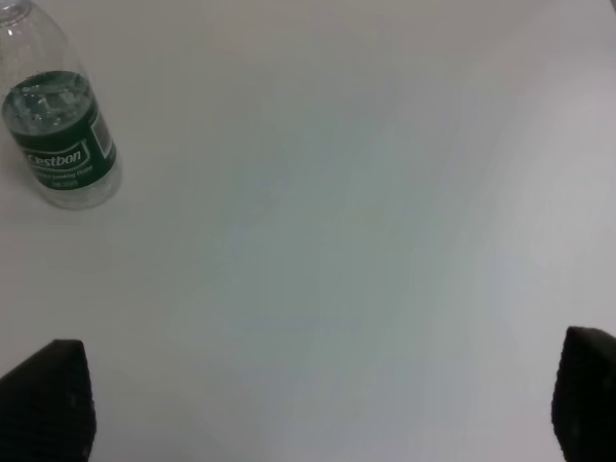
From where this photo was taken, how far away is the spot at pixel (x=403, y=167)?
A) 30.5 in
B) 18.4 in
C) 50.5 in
B
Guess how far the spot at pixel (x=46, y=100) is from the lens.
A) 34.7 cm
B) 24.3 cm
A
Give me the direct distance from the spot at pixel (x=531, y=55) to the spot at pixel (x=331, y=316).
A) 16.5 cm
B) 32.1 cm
B
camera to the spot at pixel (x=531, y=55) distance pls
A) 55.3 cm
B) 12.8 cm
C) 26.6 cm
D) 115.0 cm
A
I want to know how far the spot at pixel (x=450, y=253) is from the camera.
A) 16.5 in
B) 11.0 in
A
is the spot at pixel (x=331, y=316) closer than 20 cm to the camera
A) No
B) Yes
A
